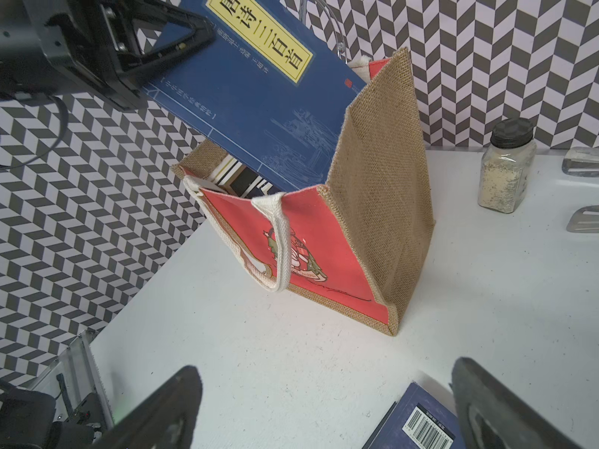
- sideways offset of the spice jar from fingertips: Right: 24.9 centimetres
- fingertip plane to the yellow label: 21.9 centimetres
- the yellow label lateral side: Left
